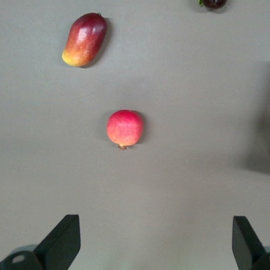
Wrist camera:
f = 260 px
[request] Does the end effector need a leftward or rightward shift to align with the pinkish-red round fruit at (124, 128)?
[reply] left
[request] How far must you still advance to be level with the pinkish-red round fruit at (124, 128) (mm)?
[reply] 376 mm
